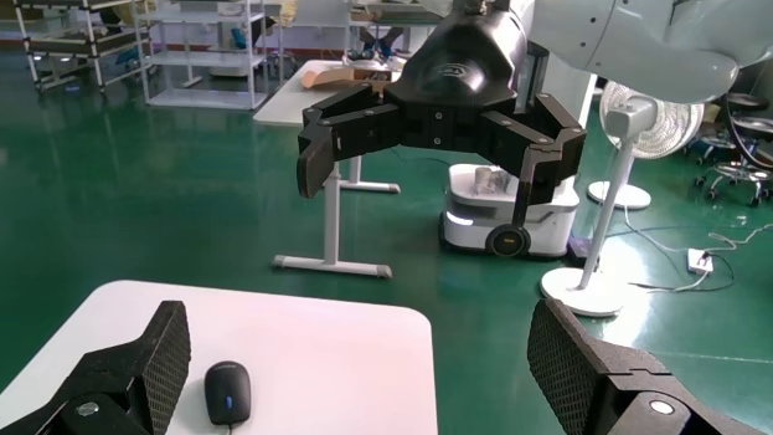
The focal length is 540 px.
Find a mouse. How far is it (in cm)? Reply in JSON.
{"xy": [227, 393], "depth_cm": 62.3}
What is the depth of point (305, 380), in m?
0.73
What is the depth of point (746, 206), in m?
2.85
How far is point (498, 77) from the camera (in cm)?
30.8
